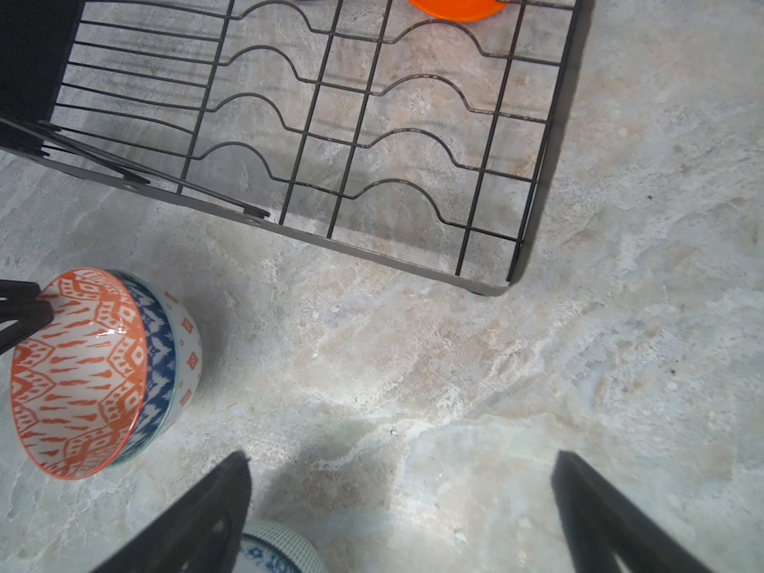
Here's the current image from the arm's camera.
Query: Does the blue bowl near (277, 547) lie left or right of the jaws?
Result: Left
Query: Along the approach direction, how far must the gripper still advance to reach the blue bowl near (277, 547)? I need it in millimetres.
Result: 37 millimetres
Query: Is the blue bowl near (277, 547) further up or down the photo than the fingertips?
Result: Down
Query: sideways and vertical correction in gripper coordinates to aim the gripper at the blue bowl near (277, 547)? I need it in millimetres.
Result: Left: 73 millimetres, down: 114 millimetres
